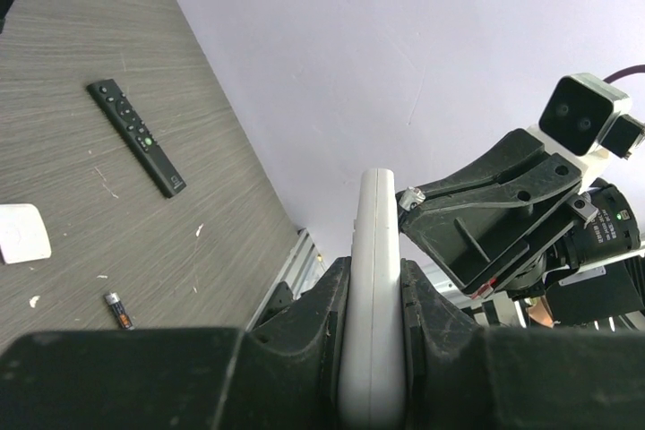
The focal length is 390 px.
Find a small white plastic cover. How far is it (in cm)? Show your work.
Location: (24, 242)
Edges: (25, 204), (25, 261)
Apparent size = 261 - 204 = 57 px
Actual size ≈ 4.9 cm
Distance from the camera = focal length * actual size / apparent size = 390 * 4.9 / 57 = 33.5 cm
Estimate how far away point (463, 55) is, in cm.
73.5
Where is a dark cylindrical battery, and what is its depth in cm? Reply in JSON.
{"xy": [112, 297], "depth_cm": 37.0}
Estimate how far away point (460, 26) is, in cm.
71.7
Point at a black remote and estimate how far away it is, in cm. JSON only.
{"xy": [104, 90], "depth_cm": 43.8}
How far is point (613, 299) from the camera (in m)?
0.965
